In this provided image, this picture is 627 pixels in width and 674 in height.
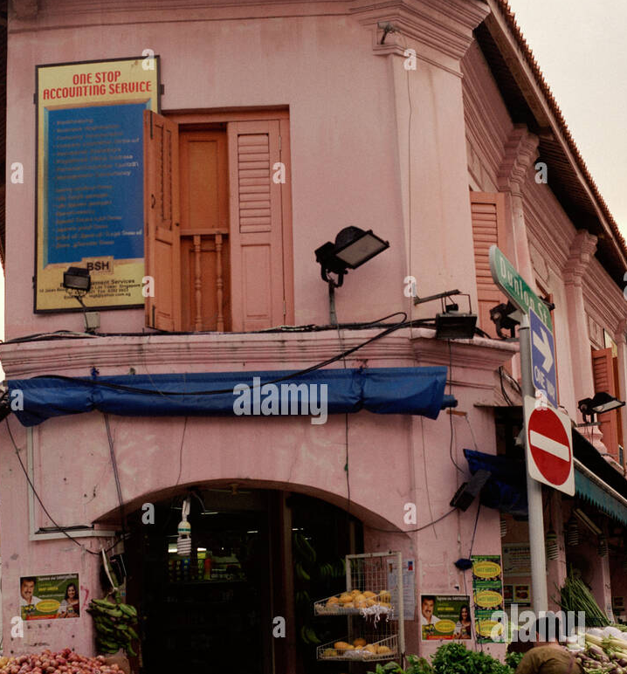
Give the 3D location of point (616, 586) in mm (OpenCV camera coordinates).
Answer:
(5862, 4809, 23341)

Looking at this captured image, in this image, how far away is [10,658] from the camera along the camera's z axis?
1099cm

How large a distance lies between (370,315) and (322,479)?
5.63 feet

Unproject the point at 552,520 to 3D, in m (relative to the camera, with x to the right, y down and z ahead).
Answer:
(3.02, 2.32, 15.34)

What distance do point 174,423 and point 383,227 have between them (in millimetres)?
2920

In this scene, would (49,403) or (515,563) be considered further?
(515,563)

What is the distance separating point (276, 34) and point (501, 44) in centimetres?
302

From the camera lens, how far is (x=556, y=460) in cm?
1034

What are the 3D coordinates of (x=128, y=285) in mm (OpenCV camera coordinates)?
(-1818, -500, 12019)

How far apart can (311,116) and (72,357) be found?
3510 millimetres

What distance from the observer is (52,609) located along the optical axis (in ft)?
37.5

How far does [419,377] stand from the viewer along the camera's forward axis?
11.7m

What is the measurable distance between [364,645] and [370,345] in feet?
9.50

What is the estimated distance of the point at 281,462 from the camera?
11.7 metres

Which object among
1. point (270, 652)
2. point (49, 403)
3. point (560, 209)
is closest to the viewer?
point (49, 403)

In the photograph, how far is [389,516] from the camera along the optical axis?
11.7m

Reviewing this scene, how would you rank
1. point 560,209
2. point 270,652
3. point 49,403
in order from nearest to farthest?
point 49,403
point 270,652
point 560,209

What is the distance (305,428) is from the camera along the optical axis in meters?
11.8

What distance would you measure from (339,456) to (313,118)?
3.54 m

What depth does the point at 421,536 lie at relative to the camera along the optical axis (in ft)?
38.4

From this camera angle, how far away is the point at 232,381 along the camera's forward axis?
11631 mm

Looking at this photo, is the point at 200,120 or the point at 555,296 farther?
the point at 555,296
